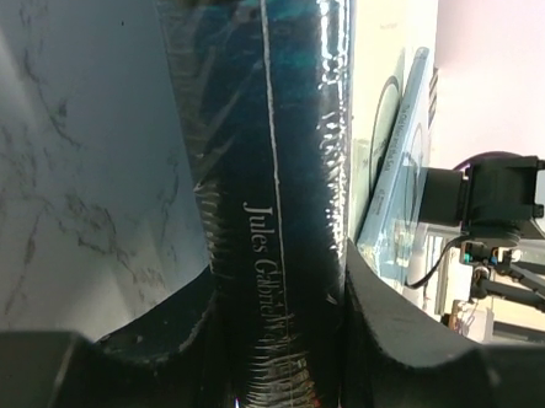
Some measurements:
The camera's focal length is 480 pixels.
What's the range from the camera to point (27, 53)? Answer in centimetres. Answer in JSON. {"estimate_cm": 9.8}
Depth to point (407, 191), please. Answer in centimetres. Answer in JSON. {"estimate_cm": 37.6}
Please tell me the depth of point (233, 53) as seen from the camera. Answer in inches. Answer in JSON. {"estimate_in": 2.7}
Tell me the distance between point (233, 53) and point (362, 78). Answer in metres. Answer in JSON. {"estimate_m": 0.208}
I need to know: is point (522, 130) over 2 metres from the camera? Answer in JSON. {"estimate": false}
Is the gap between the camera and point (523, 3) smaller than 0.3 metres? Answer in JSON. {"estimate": false}
